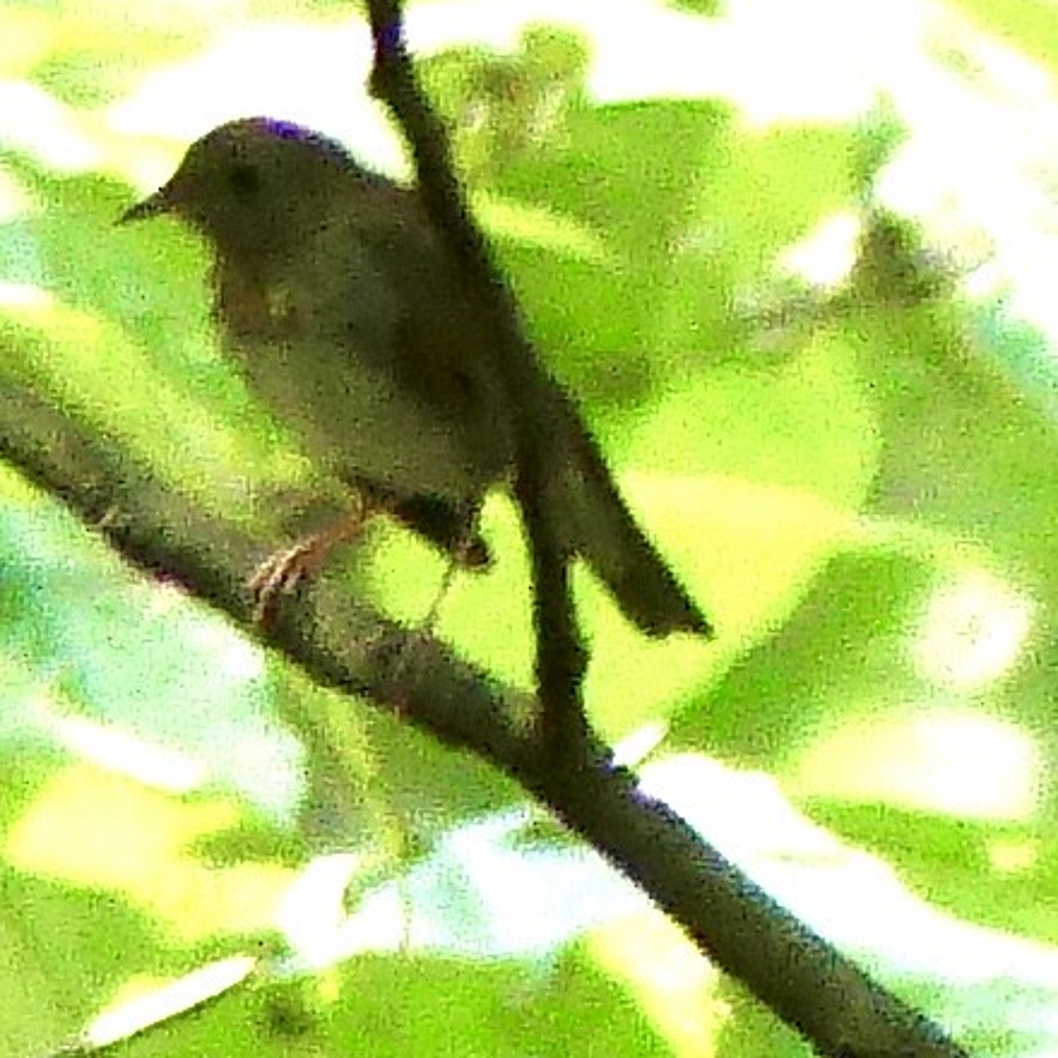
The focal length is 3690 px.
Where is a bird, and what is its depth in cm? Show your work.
Location: (385, 364)
Edge pixels: (188, 147), (645, 633)
Size in the image = √((645 - 188)² + (633 - 147)²) = 667 px
Physical size ≈ 12.7 cm
Distance from the camera = focal length × physical size / size in the image = 3690 × 12.7 / 667 = 70.3 cm
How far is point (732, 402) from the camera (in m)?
0.72
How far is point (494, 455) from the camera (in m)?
0.69
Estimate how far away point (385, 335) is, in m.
0.70
